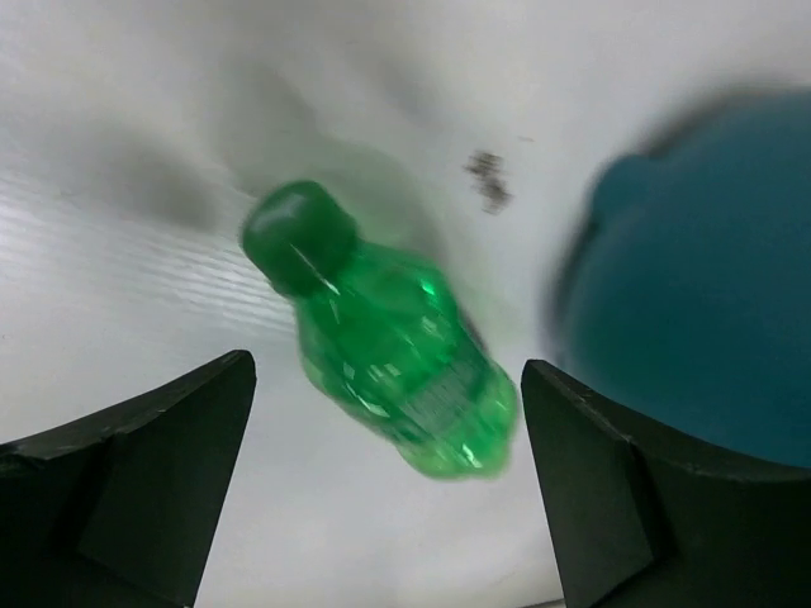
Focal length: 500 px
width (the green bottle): 5.5 cm.
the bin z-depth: 16.3 cm.
